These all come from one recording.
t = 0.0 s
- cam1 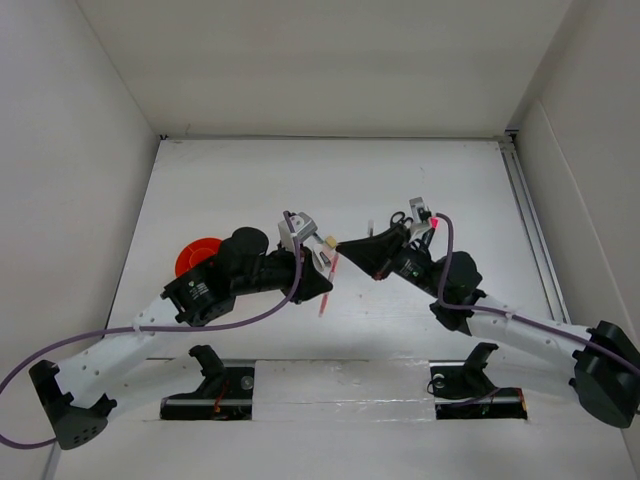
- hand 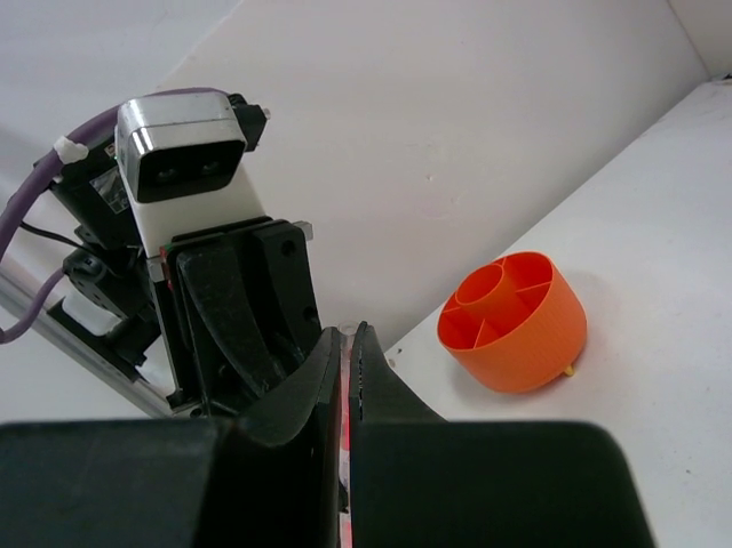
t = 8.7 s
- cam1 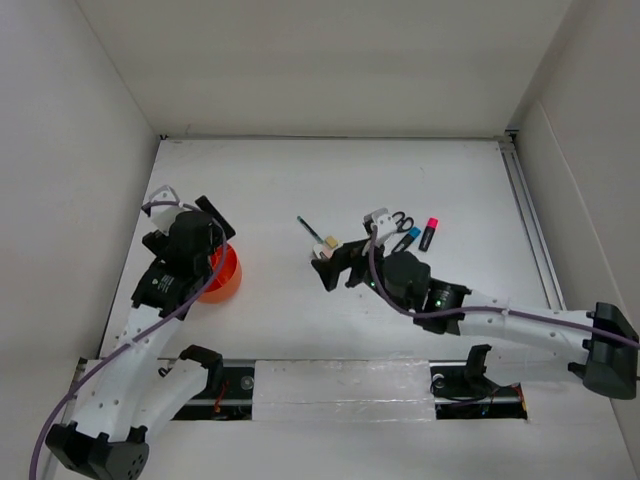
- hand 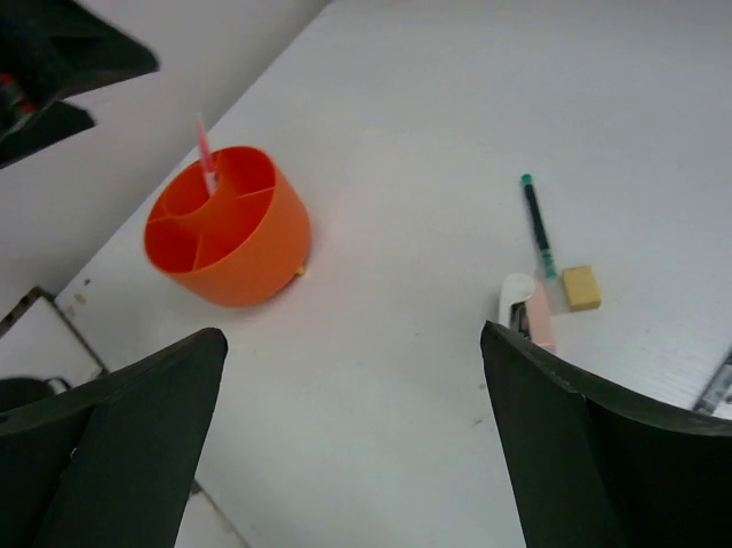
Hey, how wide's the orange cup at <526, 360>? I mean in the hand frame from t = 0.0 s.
13.8 cm

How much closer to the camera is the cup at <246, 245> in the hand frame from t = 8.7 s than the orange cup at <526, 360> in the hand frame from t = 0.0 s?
6.0 cm

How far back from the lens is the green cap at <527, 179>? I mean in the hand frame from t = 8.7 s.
41.7 cm

